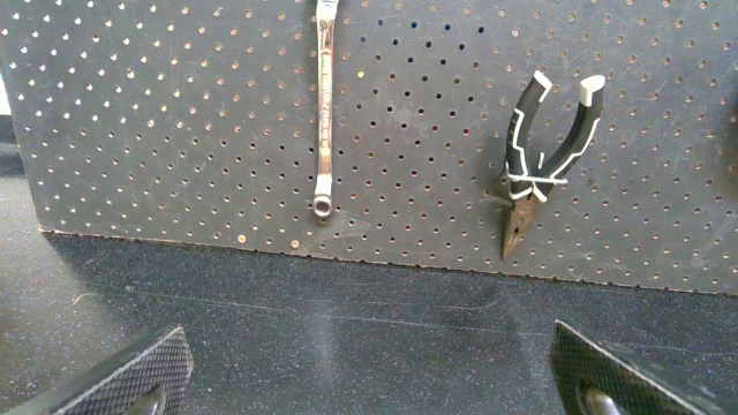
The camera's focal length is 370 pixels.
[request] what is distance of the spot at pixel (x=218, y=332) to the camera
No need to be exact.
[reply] 280 millimeters.
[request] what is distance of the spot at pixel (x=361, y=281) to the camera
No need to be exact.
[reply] 338 millimeters.
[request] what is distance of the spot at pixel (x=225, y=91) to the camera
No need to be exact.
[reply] 314 millimeters.
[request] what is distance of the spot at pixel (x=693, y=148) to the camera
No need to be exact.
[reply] 302 millimeters.
